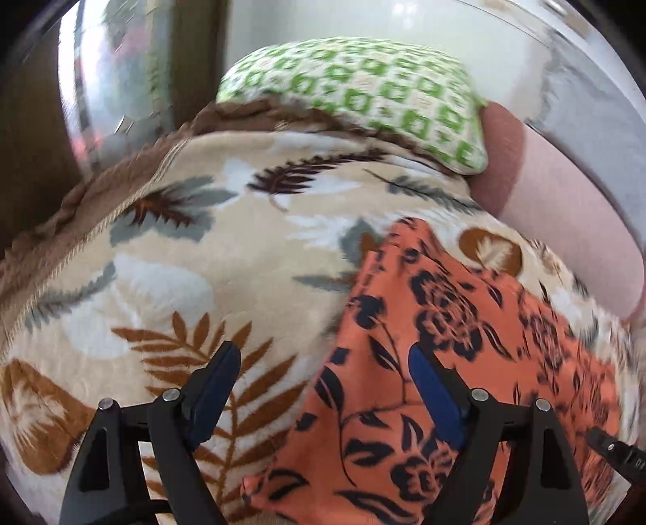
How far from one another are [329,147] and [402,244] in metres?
0.20

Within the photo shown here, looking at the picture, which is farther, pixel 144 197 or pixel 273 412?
pixel 144 197

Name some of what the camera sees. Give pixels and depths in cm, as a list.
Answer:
- green pillow [355,93]: 30.7 cm
- orange flowered garment [389,387]: 13.7 cm
- leaf-print blanket [170,259]: 19.2 cm

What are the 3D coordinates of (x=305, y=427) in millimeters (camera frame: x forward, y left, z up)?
(109, 8, -76)

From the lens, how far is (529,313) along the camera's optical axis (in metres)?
0.20

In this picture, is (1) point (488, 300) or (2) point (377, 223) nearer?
(1) point (488, 300)

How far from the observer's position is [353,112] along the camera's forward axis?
320mm

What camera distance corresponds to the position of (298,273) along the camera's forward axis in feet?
0.67

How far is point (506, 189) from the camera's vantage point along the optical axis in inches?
14.24

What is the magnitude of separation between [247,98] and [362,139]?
0.23m

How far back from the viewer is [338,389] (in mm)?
127

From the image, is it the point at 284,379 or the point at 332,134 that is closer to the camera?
the point at 284,379

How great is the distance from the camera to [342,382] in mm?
130

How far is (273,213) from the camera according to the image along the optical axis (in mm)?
248

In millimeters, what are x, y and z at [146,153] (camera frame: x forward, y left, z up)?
(247, 244, 173)

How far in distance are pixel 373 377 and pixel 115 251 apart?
25.6 cm

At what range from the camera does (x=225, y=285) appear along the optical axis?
0.607ft

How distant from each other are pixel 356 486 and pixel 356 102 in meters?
0.44
